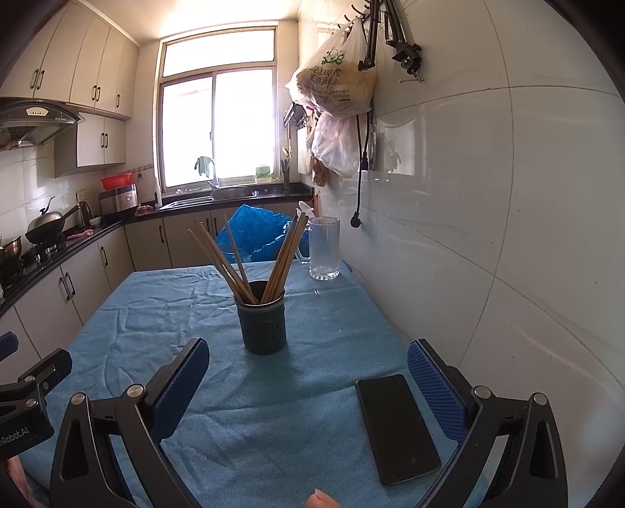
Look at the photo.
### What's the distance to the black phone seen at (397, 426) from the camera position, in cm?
about 24 cm

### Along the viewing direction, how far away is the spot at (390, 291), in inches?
about 26 in

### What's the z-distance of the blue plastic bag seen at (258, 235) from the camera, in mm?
about 967 mm

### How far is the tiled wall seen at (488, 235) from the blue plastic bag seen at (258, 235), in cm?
about 83 cm

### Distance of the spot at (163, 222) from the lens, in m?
about 1.45 m

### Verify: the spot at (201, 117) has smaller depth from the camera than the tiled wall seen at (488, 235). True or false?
false

